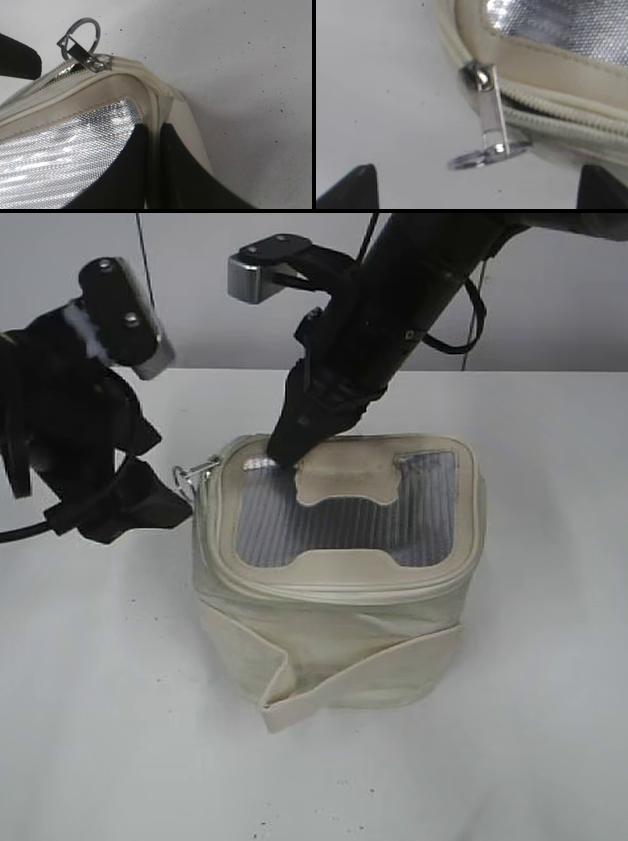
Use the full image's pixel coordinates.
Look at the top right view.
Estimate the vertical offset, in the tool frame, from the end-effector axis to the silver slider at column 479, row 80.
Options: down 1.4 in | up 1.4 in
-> up 1.4 in
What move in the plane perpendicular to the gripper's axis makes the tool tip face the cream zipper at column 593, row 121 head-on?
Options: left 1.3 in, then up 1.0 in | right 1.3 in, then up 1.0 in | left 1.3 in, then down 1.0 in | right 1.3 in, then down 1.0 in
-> right 1.3 in, then up 1.0 in
